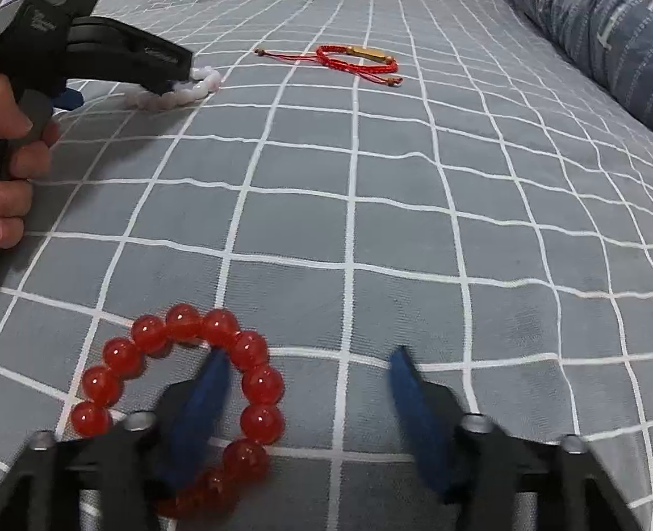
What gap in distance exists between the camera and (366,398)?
0.351ft

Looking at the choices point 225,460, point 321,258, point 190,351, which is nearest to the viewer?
point 225,460

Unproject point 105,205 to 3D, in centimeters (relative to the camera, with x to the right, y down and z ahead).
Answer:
(-10.8, -3.0, 14.6)

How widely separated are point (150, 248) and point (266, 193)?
5.8 cm

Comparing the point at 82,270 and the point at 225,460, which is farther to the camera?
the point at 82,270

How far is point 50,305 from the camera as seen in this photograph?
4.42 inches

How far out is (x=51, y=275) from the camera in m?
0.121

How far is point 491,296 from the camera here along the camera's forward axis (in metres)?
0.134

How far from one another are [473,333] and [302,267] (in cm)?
7.1

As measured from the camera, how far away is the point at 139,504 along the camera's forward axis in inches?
1.82

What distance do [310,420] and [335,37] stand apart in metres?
0.344

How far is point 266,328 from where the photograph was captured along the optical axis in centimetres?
12.0

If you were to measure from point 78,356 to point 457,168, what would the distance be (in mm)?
200

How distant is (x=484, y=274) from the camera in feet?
0.460

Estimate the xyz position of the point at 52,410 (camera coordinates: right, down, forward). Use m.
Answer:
(-0.097, 0.052, 0.088)

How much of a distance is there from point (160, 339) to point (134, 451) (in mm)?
51

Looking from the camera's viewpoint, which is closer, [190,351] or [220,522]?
[220,522]

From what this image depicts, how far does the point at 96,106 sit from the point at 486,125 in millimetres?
284

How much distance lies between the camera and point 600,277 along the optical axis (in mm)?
144

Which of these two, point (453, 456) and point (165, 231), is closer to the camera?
point (453, 456)

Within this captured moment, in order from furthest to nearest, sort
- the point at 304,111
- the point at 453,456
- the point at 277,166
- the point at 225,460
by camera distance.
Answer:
the point at 304,111
the point at 277,166
the point at 225,460
the point at 453,456

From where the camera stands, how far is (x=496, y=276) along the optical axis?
14.0cm

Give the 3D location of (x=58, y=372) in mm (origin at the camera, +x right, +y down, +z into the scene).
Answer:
(-99, 40, 97)
